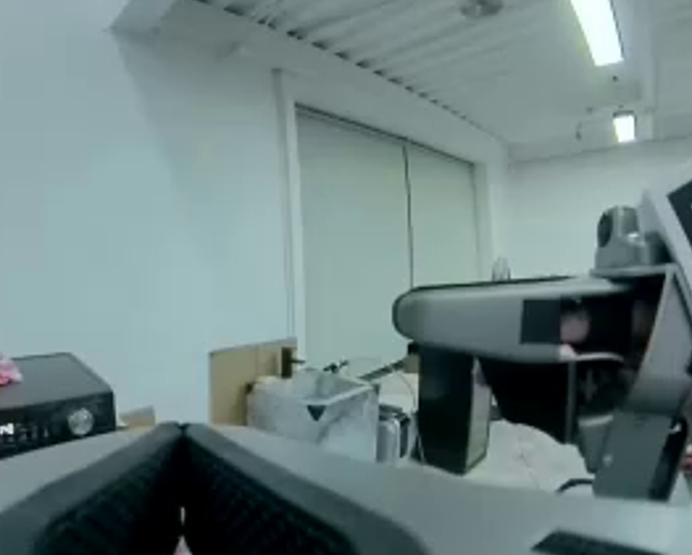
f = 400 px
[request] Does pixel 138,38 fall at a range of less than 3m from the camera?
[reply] yes
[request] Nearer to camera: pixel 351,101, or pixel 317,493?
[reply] pixel 317,493
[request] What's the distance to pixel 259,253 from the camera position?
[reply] 2.3m
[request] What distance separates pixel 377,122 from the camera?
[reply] 3.5m
